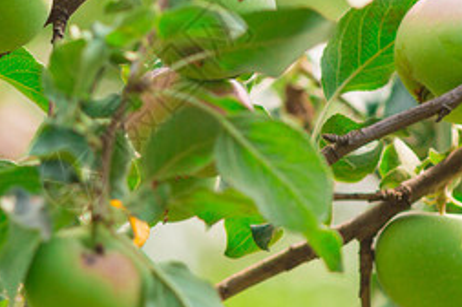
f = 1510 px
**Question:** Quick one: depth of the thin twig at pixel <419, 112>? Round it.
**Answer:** 0.60 m

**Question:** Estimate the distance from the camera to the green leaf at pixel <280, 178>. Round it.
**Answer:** 0.48 m

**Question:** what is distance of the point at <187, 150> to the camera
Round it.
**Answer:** 0.49 m

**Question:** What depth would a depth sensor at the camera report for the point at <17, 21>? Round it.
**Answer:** 0.58 m

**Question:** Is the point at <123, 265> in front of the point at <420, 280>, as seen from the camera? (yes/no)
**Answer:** Yes

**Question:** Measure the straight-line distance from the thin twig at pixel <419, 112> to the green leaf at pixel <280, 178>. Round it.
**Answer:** 0.14 m

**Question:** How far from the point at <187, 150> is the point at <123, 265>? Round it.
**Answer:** 0.05 m

